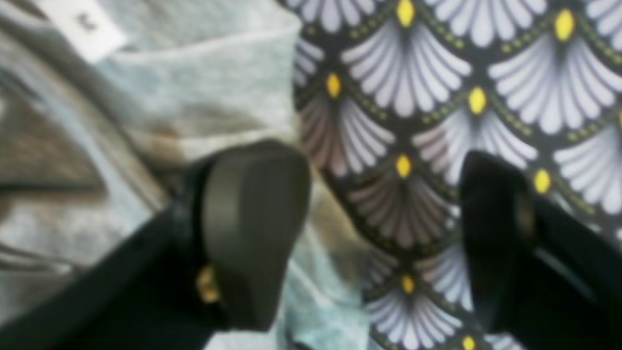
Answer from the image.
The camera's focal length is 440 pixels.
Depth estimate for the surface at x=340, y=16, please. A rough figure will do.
12 centimeters
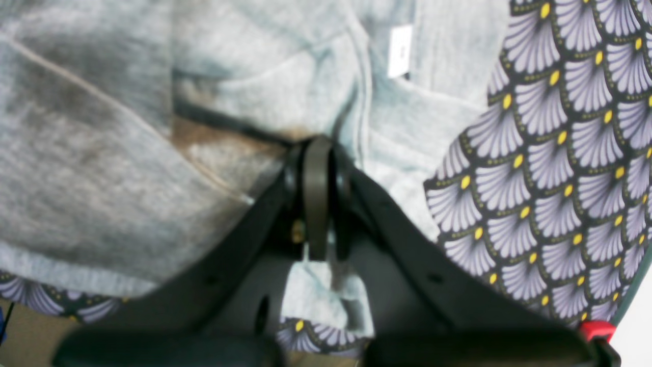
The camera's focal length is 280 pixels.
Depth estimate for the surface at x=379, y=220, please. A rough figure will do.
8 centimeters
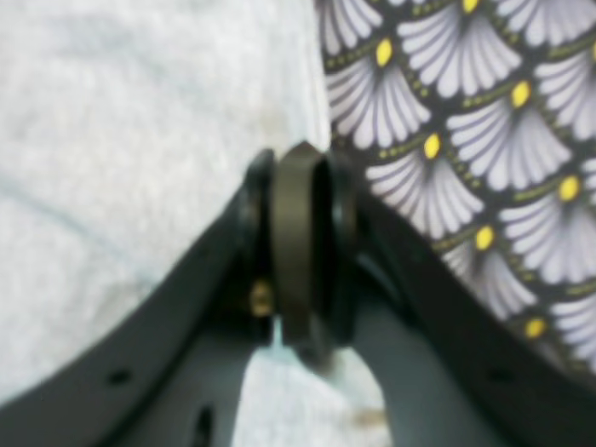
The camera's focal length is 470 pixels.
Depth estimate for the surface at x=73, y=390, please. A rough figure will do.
6 centimeters
